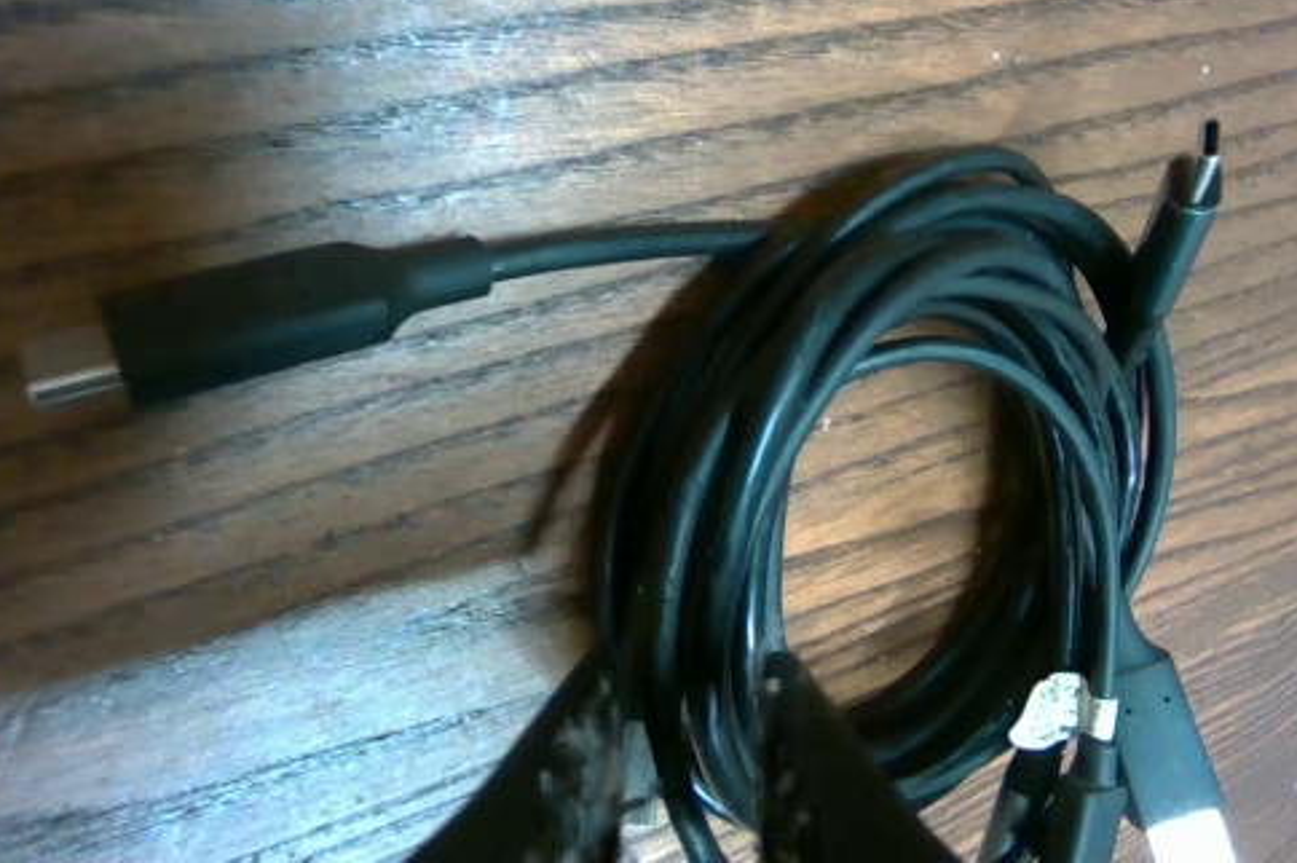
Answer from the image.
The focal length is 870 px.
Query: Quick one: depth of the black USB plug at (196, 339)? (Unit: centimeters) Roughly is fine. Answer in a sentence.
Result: From the viewpoint of this photo, the black USB plug at (196, 339) is 8 cm away.
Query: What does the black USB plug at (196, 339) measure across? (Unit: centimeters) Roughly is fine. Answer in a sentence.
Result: The black USB plug at (196, 339) is roughly 1 cm across.
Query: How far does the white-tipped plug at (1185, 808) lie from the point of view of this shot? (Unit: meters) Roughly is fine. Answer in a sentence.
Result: The camera is separated from the white-tipped plug at (1185, 808) by 0.13 m.
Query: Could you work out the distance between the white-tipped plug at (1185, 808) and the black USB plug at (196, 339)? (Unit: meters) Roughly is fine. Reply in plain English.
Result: Straight-line distance, the white-tipped plug at (1185, 808) to the black USB plug at (196, 339): 0.15 m.
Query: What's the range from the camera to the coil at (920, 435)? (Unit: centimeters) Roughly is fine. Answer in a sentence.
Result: The range from the camera to the coil at (920, 435) is 14 cm.
